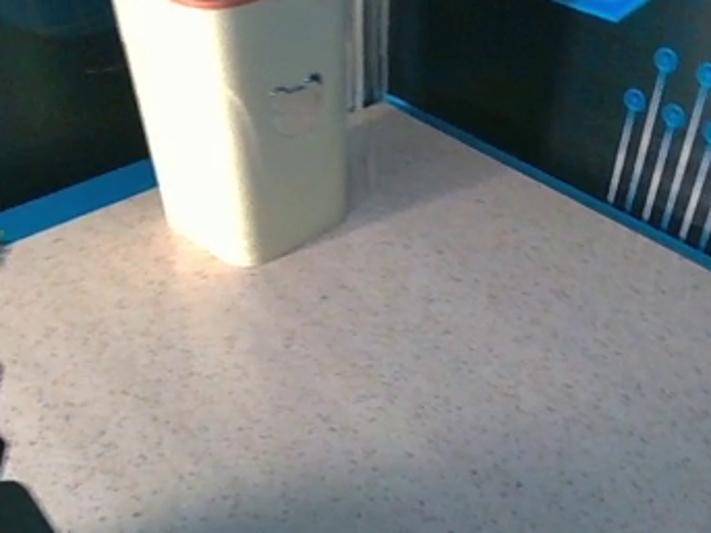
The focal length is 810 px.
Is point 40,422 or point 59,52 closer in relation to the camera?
point 40,422

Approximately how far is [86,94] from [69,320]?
0.241m

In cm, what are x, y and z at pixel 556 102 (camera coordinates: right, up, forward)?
(17.8, 14.3, 72.7)

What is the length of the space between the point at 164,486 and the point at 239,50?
0.273 meters

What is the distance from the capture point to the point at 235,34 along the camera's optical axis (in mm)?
521

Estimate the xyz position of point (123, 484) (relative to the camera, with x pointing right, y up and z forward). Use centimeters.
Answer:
(-13.4, -12.6, 46.2)

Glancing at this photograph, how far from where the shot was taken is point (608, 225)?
67.2 centimetres

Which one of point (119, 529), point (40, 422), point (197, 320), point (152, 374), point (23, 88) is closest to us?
point (119, 529)

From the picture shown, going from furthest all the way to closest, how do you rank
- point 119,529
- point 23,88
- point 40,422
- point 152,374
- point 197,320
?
1. point 23,88
2. point 197,320
3. point 152,374
4. point 40,422
5. point 119,529

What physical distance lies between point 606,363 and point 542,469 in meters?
0.108

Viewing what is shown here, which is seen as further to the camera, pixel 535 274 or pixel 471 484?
pixel 535 274

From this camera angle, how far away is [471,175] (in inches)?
29.09

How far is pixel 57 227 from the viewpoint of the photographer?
0.683m

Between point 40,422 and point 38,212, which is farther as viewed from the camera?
point 38,212

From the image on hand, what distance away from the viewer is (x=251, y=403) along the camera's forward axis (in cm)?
51.4

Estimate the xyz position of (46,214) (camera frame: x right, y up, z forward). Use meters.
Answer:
(-0.261, 0.043, 0.701)

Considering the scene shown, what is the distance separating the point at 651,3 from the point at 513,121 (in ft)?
0.595

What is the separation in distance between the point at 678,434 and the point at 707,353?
83mm

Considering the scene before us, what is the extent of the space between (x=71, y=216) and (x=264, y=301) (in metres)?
0.211

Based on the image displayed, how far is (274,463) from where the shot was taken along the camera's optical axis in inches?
18.61

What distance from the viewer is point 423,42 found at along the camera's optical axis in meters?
0.834

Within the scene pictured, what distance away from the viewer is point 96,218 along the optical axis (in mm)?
693

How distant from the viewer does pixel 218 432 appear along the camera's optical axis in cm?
49.4
